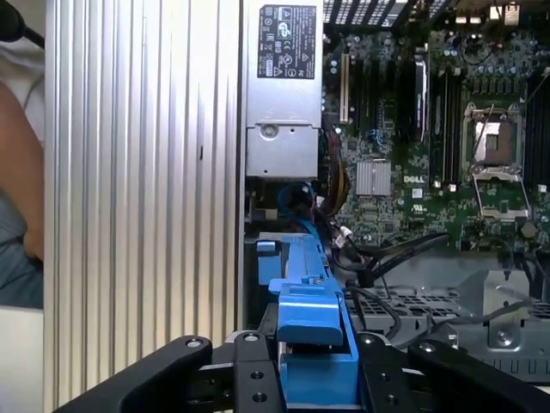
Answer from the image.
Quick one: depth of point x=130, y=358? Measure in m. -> ~0.473 m
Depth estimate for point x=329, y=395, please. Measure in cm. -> ~10.0 cm
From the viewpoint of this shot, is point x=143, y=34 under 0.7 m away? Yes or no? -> yes
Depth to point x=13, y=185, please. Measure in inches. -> ~22.1 in
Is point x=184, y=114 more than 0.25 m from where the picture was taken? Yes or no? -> yes
